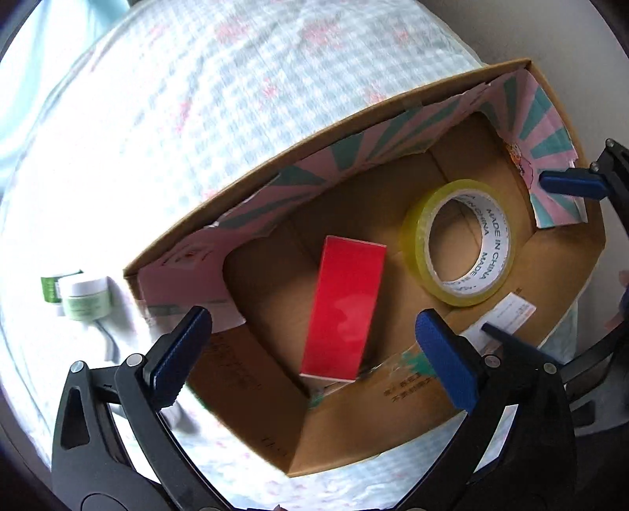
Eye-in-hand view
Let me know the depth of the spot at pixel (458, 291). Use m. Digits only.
0.158

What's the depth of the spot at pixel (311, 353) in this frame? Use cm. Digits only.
15.6

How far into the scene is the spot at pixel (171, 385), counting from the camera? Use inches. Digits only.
2.6

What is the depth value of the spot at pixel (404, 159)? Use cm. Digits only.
18.4

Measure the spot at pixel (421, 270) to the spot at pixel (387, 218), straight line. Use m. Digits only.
0.055

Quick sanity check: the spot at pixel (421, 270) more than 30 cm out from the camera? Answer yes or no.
No.

